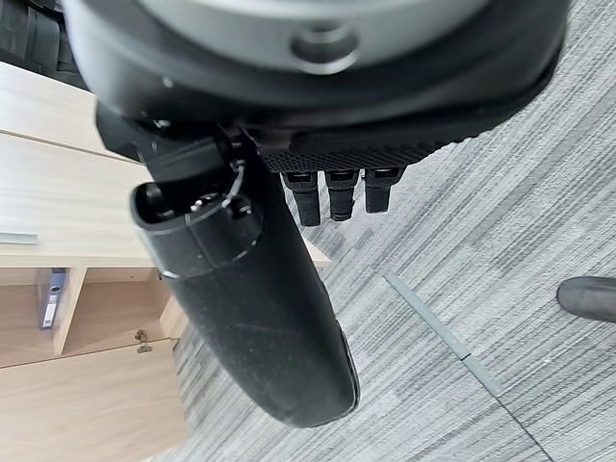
What's the distance to the spot at pixel (127, 132) from the camera position in cm?
The spot at pixel (127, 132) sits about 5.7 cm away.
If you measured straight from the spot at pixel (526, 221) to the spot at pixel (396, 416) with a ruler, what would you get in cm?
That's roughly 47.9 cm.
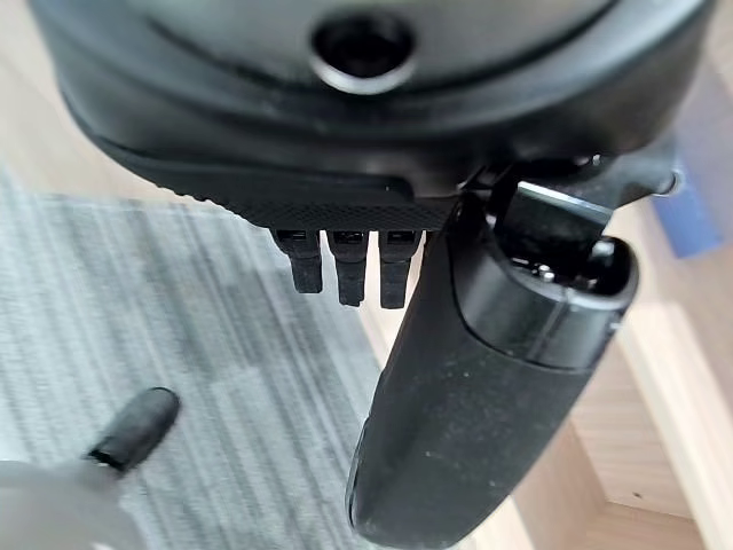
What's the distance to the spot at pixel (253, 320) from the camera position in cm?
The spot at pixel (253, 320) sits about 58.6 cm away.
If you measured straight from the spot at pixel (285, 435) to the spot at pixel (126, 471) with a ruler, what would you get in cm?
That's roughly 21.0 cm.
